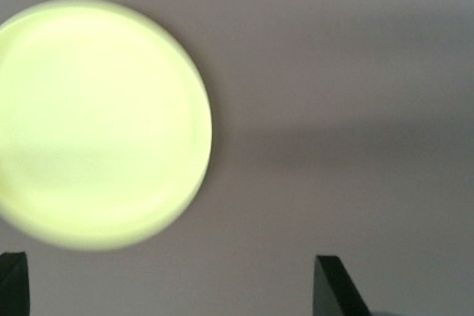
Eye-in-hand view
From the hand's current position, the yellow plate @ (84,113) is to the left.
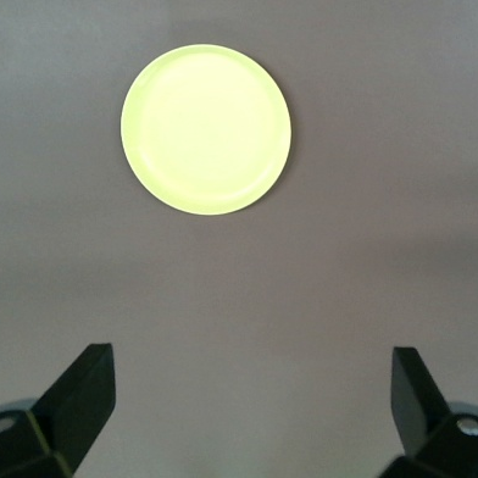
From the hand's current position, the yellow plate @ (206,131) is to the left.
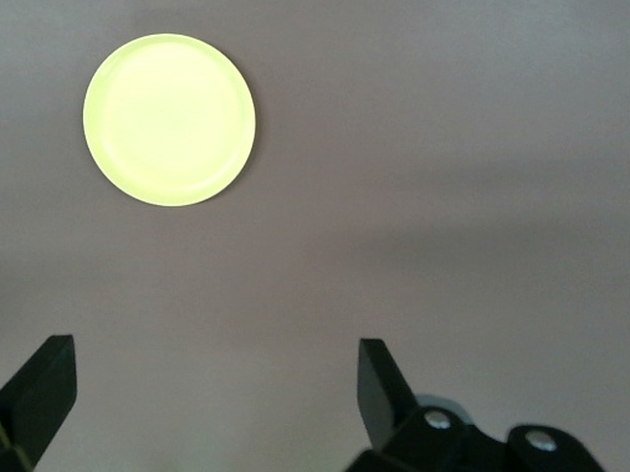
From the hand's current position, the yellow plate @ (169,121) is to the left.
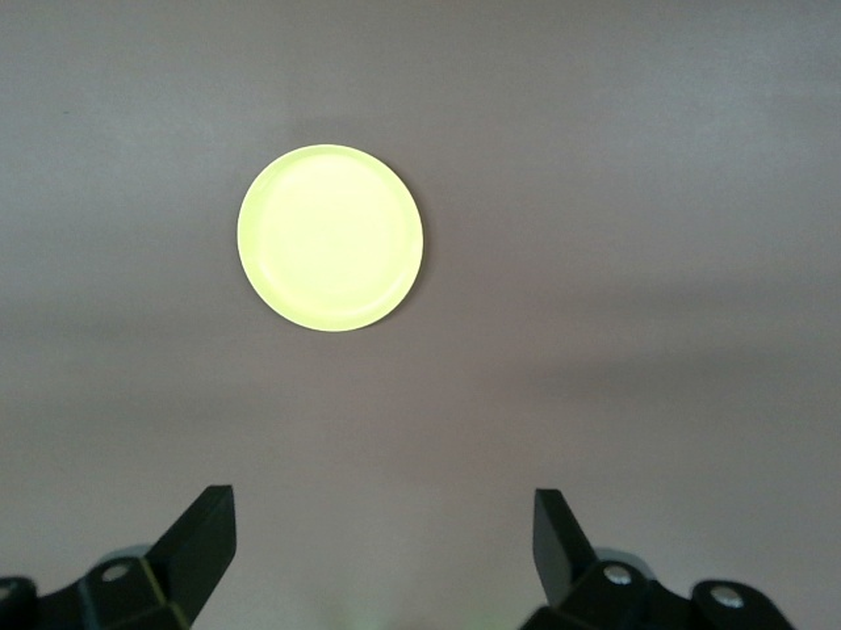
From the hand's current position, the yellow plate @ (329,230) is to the left.
